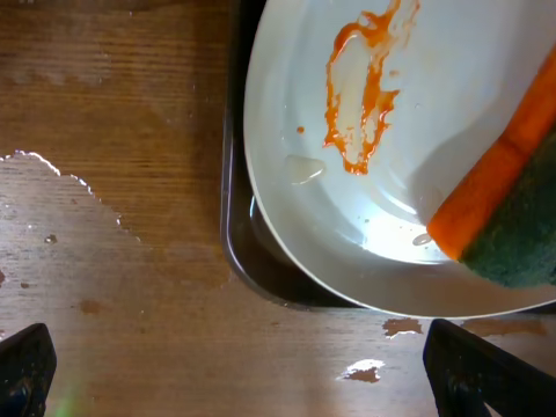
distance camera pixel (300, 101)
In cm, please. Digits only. 13.8
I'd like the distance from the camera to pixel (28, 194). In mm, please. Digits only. 151
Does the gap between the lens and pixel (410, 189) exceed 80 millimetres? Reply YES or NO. YES
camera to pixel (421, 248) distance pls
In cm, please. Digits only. 17.8
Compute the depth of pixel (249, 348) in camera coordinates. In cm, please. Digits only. 21.6
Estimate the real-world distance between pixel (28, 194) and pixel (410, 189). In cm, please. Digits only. 16.2
